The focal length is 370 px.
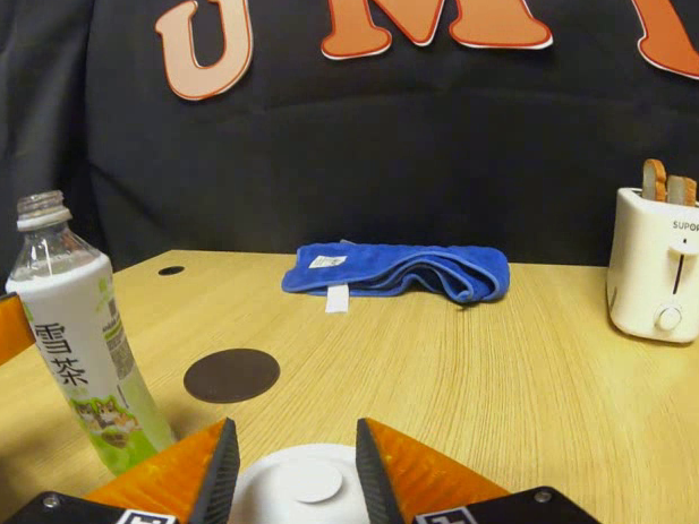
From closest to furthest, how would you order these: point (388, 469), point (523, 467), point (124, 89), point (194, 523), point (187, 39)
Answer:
point (194, 523) → point (388, 469) → point (523, 467) → point (187, 39) → point (124, 89)

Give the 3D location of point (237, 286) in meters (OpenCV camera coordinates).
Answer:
(-0.180, 0.046, 0.563)

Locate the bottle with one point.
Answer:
[79,338]

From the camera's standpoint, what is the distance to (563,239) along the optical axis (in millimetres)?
492

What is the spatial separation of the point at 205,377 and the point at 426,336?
0.769ft

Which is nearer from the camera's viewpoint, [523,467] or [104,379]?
[104,379]

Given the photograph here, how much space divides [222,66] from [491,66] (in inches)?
19.04

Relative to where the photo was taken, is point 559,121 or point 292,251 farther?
point 292,251

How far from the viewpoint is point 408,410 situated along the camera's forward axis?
265 mm

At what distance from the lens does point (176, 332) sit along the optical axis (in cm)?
42.0

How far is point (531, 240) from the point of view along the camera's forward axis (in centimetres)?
51.4

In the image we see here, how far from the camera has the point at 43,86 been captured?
1.958 feet

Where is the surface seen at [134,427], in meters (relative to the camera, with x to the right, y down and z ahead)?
(-0.123, 0.112, 0.166)

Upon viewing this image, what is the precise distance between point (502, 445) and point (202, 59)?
819mm

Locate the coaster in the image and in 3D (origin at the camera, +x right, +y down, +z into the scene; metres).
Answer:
(231,376), at (-0.112, 0.128, 0.325)

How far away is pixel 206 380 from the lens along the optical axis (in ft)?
1.039

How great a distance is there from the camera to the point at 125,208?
0.801 metres

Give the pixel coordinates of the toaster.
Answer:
(663,276)

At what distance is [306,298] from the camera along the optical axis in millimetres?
504

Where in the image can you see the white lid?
(306, 514)
